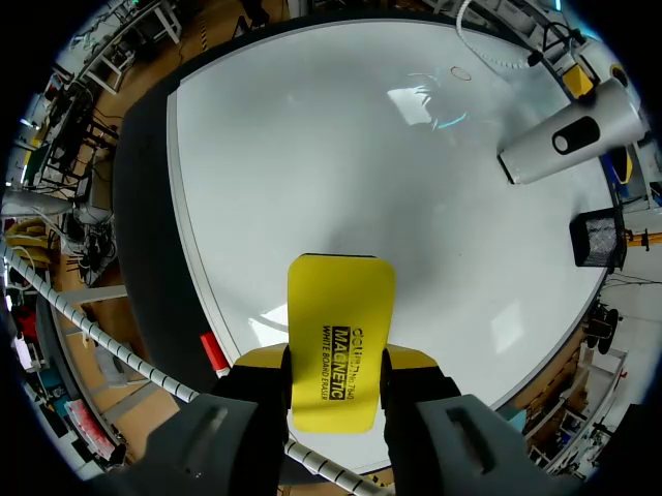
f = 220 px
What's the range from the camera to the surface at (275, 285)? Approx. 17.3 cm
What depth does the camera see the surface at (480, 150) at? Approx. 17.9 cm
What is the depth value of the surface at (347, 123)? Approx. 17.8 cm
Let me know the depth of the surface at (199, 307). Approx. 17.3 cm
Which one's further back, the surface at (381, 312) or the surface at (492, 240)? The surface at (492, 240)
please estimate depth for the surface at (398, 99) Approx. 18.0 cm
